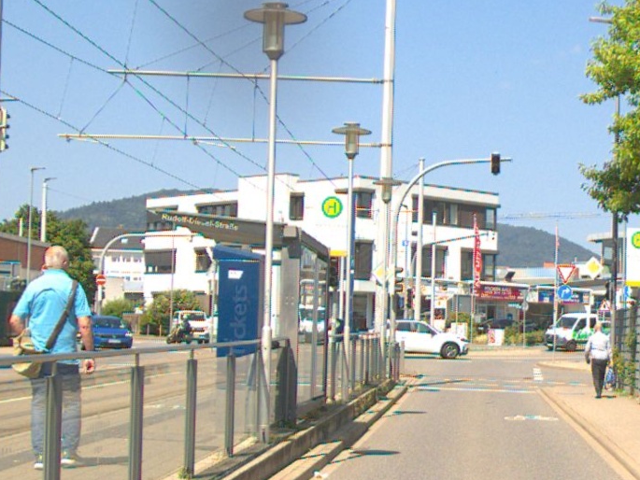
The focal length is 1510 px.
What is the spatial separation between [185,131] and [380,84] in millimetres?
5048

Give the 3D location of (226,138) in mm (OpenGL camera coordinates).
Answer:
(-2330, 2441, -39054)

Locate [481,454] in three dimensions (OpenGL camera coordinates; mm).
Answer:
(2013, -2553, -18732)

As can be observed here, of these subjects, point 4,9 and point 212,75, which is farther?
point 212,75

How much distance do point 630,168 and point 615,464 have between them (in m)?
17.2

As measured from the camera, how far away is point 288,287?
60.8 feet

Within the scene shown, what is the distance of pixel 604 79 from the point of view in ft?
119

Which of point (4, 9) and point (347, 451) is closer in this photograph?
point (4, 9)

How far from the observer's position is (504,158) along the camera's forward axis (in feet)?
146

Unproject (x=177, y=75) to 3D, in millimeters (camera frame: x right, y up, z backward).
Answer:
(-3562, 3959, -39336)

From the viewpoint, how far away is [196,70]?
129 ft

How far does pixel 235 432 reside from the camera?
14338 mm

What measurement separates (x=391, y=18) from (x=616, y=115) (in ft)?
23.1

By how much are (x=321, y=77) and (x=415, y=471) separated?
23.0 meters

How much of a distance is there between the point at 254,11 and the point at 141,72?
23648 mm

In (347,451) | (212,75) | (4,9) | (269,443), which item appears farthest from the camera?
(212,75)

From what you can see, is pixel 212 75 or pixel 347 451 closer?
pixel 347 451

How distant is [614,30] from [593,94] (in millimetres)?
1698

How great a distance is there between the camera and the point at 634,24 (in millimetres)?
35114

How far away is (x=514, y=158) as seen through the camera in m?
44.1

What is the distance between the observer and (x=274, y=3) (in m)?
16.4

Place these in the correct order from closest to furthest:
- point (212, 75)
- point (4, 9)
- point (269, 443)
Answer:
point (4, 9) < point (269, 443) < point (212, 75)

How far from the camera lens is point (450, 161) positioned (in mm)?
44612
